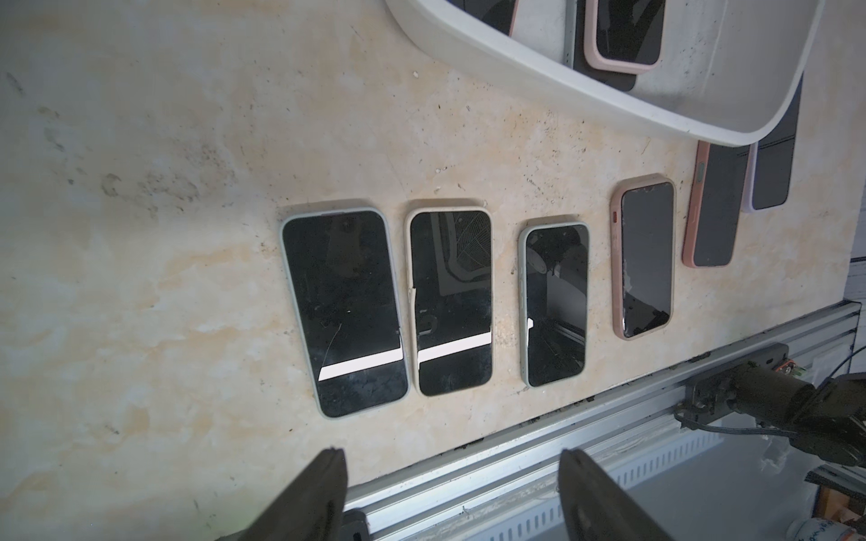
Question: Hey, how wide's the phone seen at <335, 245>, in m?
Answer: 0.070 metres.

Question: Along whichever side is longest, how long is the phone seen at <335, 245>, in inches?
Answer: 5.7 inches.

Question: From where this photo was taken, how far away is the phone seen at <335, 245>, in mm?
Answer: 214 millimetres.

